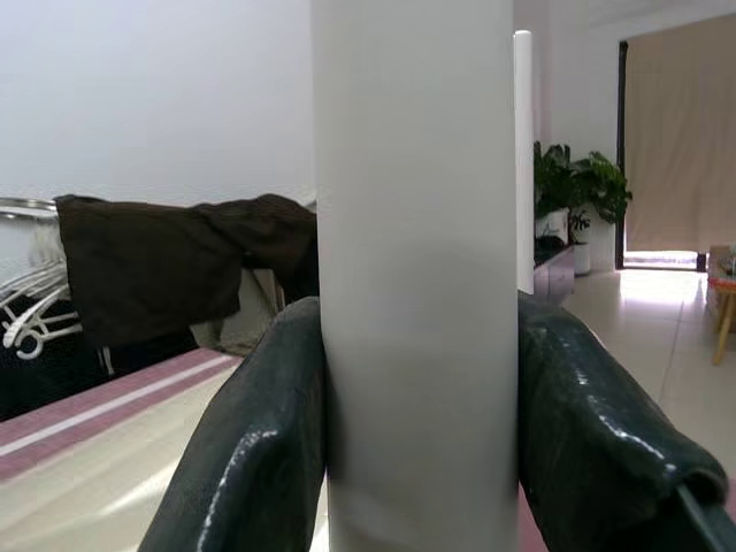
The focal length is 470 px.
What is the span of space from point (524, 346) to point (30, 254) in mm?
962

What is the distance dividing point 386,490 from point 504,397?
0.076 feet

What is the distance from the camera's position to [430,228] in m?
0.066

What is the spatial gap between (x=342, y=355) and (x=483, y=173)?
35 mm

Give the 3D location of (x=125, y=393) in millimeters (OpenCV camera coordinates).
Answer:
(-361, 182, 687)

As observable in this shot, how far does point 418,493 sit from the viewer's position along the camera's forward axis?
0.070m

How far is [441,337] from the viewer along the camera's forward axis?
67 millimetres

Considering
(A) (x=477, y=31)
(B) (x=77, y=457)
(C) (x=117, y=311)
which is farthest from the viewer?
(C) (x=117, y=311)

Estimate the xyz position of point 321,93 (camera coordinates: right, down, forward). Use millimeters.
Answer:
(-7, -28, 72)

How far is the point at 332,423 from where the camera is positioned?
0.244 feet

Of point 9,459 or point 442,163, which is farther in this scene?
point 9,459

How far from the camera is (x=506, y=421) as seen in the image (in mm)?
72

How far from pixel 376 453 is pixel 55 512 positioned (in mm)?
496

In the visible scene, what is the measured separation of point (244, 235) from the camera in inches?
35.50

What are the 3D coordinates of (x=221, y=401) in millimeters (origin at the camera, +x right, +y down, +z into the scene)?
(-20, 17, 62)

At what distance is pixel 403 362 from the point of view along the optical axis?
2.69 inches

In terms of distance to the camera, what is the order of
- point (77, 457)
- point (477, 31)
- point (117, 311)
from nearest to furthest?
point (477, 31), point (77, 457), point (117, 311)

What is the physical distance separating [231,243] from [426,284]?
871mm

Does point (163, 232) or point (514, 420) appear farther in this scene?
point (163, 232)

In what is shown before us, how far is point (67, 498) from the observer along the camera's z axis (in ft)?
1.448

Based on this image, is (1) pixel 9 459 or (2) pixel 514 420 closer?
(2) pixel 514 420

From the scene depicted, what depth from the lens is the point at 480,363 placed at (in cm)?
6.8
